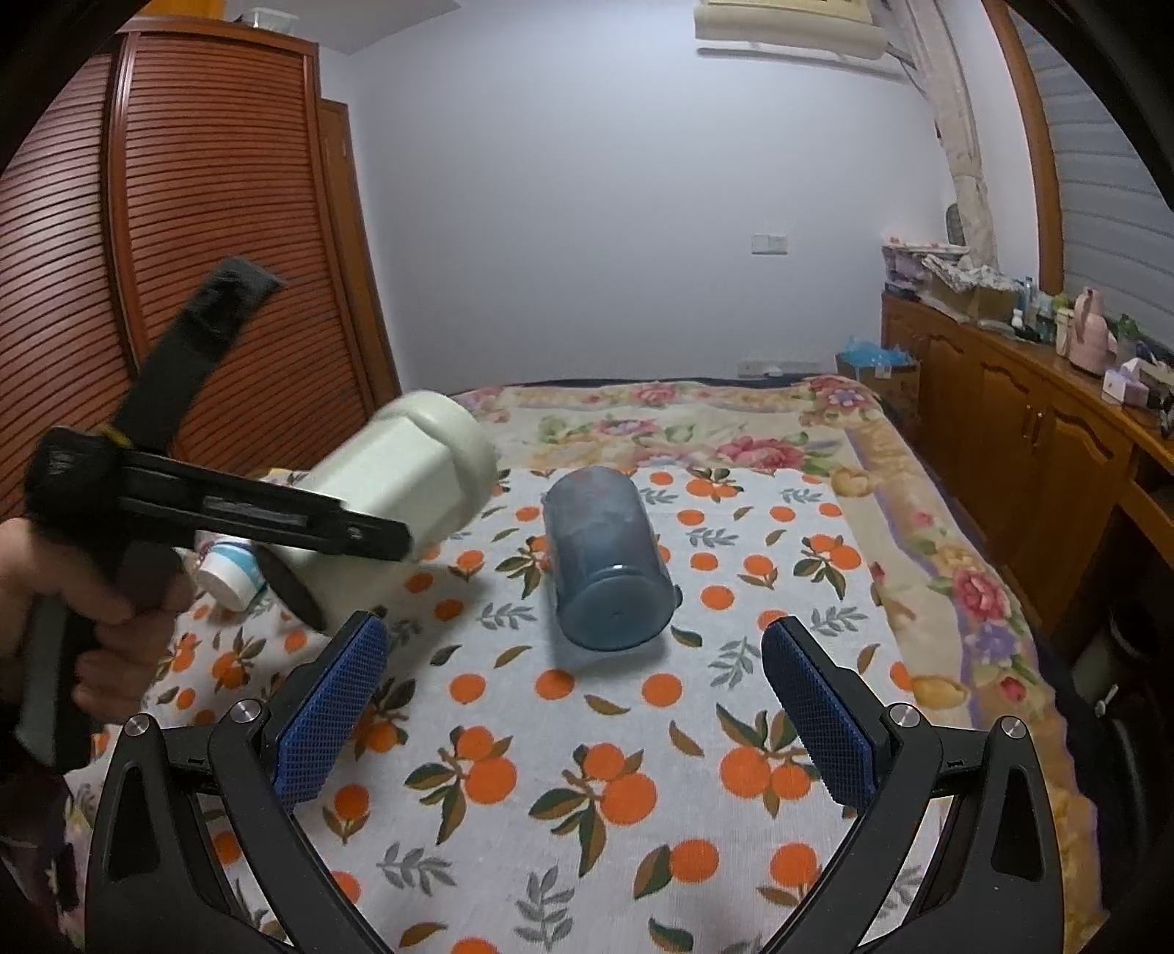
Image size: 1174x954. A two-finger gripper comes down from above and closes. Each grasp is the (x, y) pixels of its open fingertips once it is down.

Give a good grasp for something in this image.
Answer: [[533, 567], [668, 543]]

